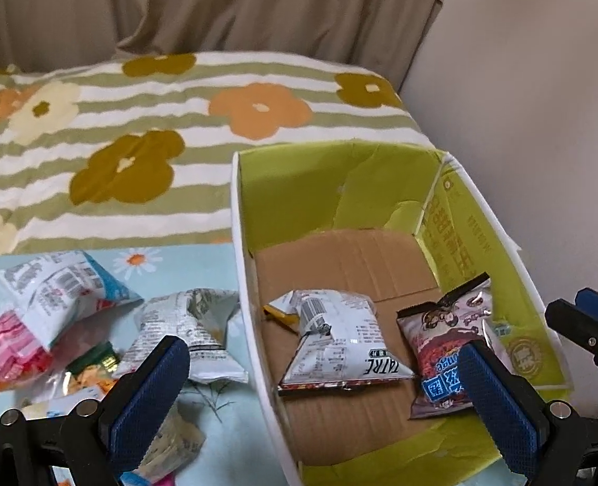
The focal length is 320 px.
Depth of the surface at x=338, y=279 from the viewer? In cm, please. 36.6 cm
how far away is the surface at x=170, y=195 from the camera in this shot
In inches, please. 25.2 in
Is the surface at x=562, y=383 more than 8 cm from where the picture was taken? yep
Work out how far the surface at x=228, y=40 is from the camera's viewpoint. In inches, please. 44.1 in
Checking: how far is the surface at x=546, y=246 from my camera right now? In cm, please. 67.2 cm
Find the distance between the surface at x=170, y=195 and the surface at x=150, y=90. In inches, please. 18.5 in
